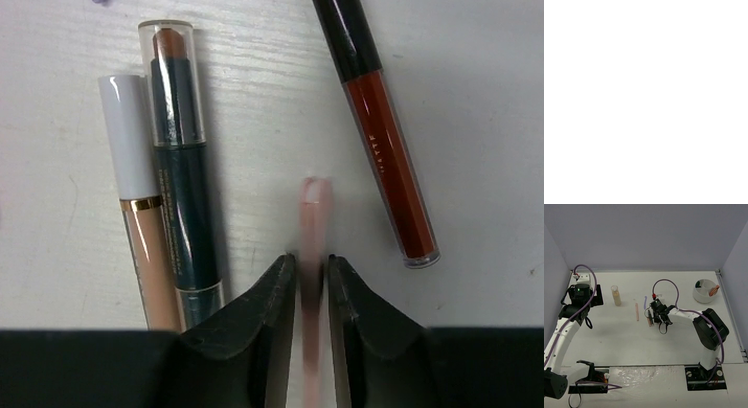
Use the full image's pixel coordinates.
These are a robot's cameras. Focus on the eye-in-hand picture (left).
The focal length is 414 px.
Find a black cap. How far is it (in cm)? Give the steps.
Pixel: (342, 21)
Endpoints: (320, 21), (361, 6)
Span in the image = sqrt((361 - 320)^2 + (21 - 6)^2) = 44 px
Physical span ≈ 1.3 cm
Distance from the camera = focal length * physical span / span in the image = 414 * 1.3 / 44 = 12.2 cm
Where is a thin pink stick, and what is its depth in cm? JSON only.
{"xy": [314, 210], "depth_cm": 14.2}
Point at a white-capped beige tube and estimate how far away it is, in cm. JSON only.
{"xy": [141, 221], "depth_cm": 13.7}
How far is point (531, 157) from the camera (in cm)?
13.7
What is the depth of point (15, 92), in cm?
13.6
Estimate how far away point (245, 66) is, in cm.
13.2
